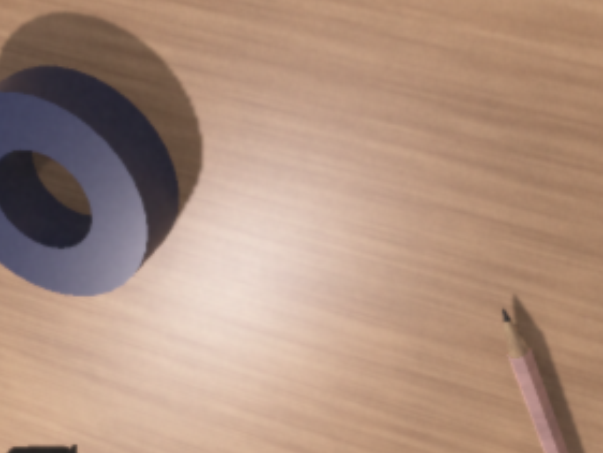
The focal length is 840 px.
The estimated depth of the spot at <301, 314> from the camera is 0.26 metres.
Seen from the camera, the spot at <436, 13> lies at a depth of 0.19 metres.
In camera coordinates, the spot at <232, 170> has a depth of 0.24 metres.
